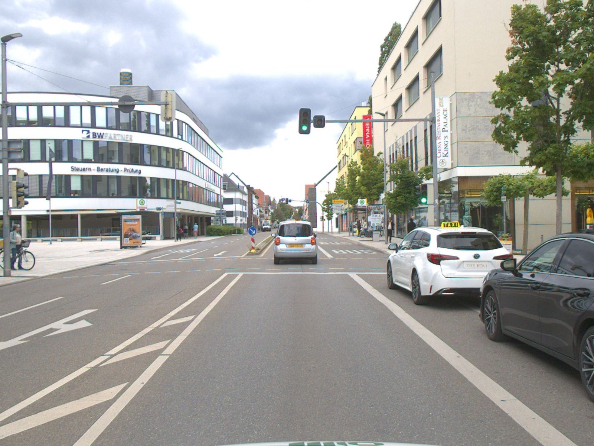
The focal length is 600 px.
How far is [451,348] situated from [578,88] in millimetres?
9796

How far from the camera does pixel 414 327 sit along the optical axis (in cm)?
882

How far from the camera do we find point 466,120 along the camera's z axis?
102 ft

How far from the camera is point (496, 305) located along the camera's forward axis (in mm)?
8039

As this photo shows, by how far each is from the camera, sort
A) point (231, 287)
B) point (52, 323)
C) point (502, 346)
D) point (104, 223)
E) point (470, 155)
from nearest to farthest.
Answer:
1. point (502, 346)
2. point (52, 323)
3. point (231, 287)
4. point (470, 155)
5. point (104, 223)

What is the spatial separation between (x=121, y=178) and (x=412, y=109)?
38.5m

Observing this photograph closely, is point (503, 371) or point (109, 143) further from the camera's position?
point (109, 143)

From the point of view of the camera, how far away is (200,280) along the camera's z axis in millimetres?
16606

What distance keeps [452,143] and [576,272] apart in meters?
27.1

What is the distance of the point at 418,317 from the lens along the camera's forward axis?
32.1ft

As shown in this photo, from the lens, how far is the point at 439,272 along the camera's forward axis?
10.7m

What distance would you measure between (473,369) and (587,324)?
122 cm

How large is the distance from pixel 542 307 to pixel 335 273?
12126mm

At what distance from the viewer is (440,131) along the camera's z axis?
105 feet

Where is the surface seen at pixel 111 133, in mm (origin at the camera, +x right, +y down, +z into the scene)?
(-20970, -9594, 67841)

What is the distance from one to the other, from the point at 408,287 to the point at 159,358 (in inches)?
269

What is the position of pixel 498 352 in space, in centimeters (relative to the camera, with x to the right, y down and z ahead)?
(241, 148, 715)

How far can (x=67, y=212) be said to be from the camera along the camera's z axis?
213ft

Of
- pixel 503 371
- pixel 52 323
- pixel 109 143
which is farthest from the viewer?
pixel 109 143

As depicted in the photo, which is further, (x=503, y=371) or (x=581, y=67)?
(x=581, y=67)

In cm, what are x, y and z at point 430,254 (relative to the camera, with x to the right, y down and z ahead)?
(245, 56, 1099)

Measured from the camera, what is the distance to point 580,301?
18.3 feet

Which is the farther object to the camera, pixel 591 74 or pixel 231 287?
pixel 231 287
